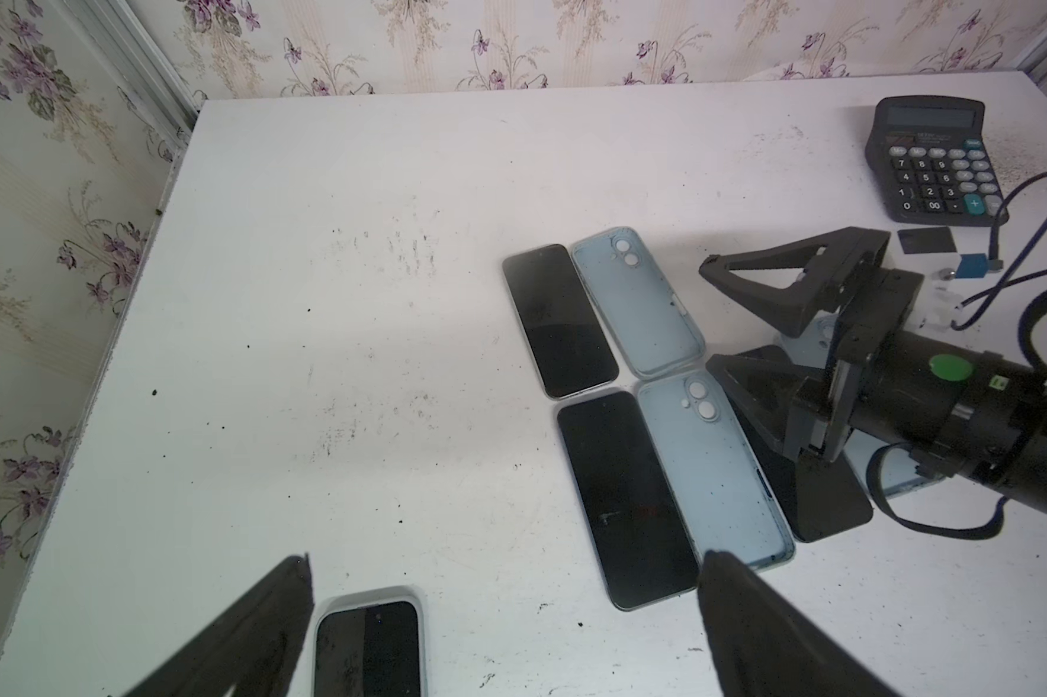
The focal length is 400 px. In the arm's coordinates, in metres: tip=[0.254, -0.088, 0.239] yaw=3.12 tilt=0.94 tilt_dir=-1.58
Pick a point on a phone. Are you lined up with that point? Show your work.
Phone: at (576, 363)
Spot straight below the gripper: (505, 573)
Gap right in the image ≈ 0.065 m
Gap up in the image ≈ 0.157 m
Image right, in the arm's axes = (cos(yaw), sin(yaw)) = (cos(3.12), sin(3.12)) = (-1.000, 0.022)
Image up, in the arm's axes = (-sin(yaw), cos(yaw)) = (-0.022, -1.000)
Move = gap right · image right + gap up · image up = 0.065 · (-1.000, 0.022) + 0.157 · (-0.022, -1.000) = (-0.068, -0.156) m
New position = tip + move = (0.254, -0.088) + (-0.068, -0.156) = (0.186, -0.244) m
Length of the move = √((-0.068)² + (-0.156)²) = 0.170 m
Lined up (within 0.02 m)? 0.170 ≥ 0.02, so no
